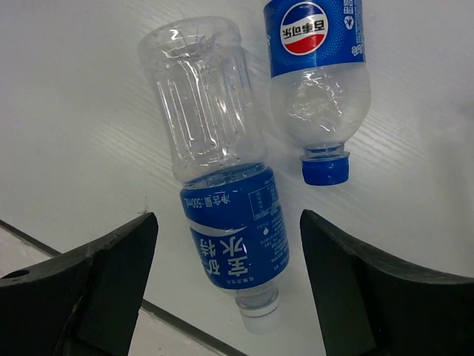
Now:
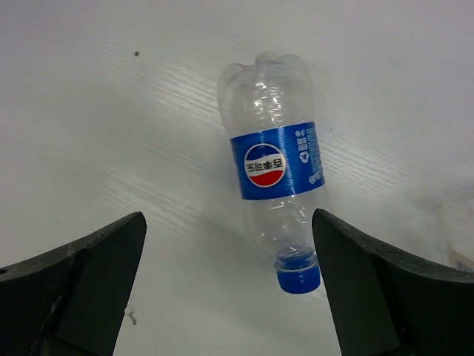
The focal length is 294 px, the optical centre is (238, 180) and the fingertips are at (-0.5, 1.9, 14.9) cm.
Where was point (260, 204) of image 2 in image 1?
[293, 78]
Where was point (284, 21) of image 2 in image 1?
out of view
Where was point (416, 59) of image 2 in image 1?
out of view
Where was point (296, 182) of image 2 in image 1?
[338, 49]
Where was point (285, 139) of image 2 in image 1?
out of view
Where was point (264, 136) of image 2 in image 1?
out of view
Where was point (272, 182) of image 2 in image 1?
[310, 49]
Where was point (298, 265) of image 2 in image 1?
[326, 154]
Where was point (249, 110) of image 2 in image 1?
out of view
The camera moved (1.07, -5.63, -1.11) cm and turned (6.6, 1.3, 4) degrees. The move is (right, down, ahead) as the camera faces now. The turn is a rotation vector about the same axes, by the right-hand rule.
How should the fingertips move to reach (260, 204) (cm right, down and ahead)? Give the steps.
Match in image 1: (293, 78)
Lens distortion: small
With the camera's turn undone = (293, 78) rotated by (-6.6, -1.3, -4) degrees = (279, 112)
Shift in y = 112 - 204 = -92 px
Pixels from centre = 112 - 180 = -68 px
Depth = (focal length × move down - pixels from centre × move ahead) / shift = (294 × (-5.63) - (-68) × (-1.11)) / (-92) = (-1655.22 - 75.48) / (-92) = -1730.7 / (-92) = 18.8 cm
Right of the camera = (x - centre x) × depth / focal length = (260 - 238) × 18.8 / 294 = 1.4 cm
Down from the camera = (y - centre y) × depth / focal length = (204 - 180) × 18.8 / 294 = 1.5 cm
From the fingertips = (right, down, depth) - fingertips = (1.4, 1.5, 18.8) - (-0.5, 1.9, 14.9) = (1.9, -0.4, 3.9) cm
Between the fingers? no
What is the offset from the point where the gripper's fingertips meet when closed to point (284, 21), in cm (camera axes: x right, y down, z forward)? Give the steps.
Match in image 1: out of view, so can't triangulate
Estimated depth ≈ 22.3 cm
Right of the camera = (x - centre x) × depth / focal length = (284 - 238) × 22.3 / 294 = 3.5 cm
Down from the camera = (y - centre y) × depth / focal length = (21 - 180) × 22.3 / 294 = -12.1 cm
From the fingertips = (right, down, depth) - fingertips = (3.5, -12.1, 22.3) - (-0.5, 1.9, 14.9) = (4.0, -14.0, 7.4) cm
Between the fingers? no
